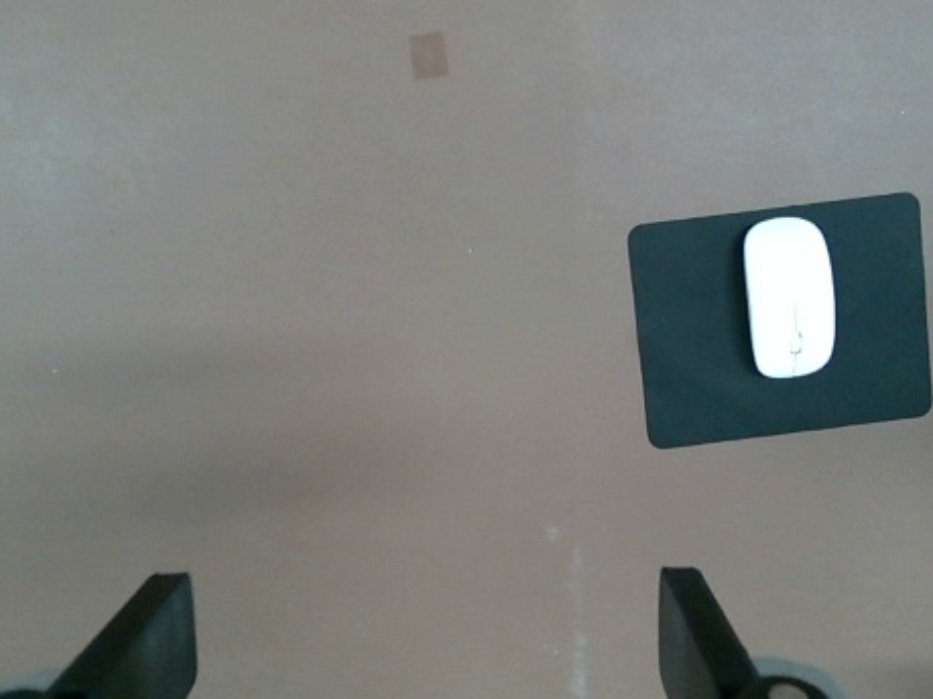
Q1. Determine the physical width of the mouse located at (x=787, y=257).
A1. 6.0 centimeters

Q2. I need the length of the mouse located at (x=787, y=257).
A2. 11.2 centimeters

